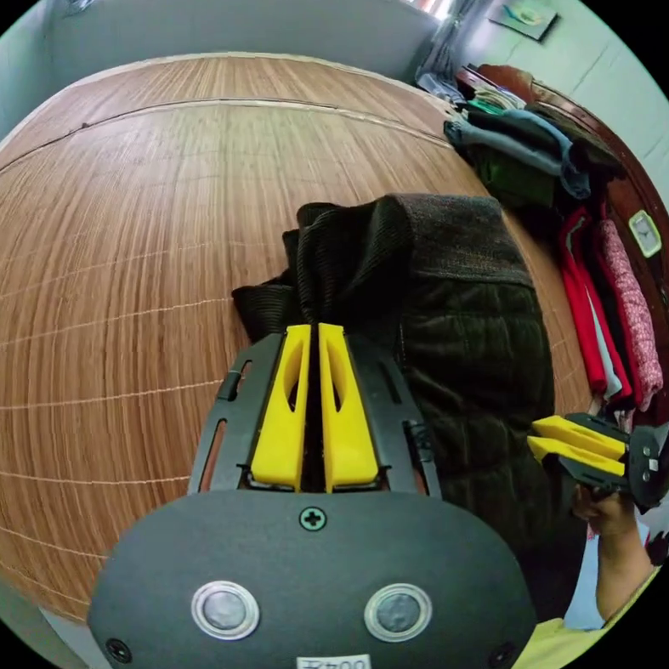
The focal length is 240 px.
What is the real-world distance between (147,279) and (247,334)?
15.7 centimetres

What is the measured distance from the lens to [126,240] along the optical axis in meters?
0.247

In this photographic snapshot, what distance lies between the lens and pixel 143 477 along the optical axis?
0.173 metres

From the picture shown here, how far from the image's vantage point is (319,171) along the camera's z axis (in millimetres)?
418

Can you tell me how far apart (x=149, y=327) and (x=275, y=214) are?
247 mm

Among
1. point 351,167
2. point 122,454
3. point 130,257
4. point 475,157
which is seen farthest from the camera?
point 475,157

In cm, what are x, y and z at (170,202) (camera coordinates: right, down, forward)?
(-25.5, -21.0, 28.9)

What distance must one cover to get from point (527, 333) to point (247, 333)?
36.0cm

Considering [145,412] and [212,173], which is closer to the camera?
[145,412]

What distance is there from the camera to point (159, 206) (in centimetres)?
28.1

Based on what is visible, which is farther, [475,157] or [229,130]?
[475,157]

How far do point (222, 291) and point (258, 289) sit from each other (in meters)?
0.057

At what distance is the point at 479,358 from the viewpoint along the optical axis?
253 millimetres

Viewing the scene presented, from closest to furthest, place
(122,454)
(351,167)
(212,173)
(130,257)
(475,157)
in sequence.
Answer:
(122,454) → (130,257) → (212,173) → (351,167) → (475,157)

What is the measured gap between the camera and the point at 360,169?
467 mm

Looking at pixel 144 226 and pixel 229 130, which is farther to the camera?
pixel 229 130

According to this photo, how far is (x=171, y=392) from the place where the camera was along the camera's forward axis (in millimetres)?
215

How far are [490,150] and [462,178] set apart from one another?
0.669 feet

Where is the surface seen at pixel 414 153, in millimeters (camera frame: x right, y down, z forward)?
(262, -561, 608)

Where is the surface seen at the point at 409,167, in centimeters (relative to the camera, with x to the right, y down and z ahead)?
(21.5, -45.6, 55.3)

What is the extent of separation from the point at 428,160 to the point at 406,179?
23.3cm

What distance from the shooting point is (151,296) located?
0.785 feet

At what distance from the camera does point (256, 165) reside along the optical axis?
1.219 feet
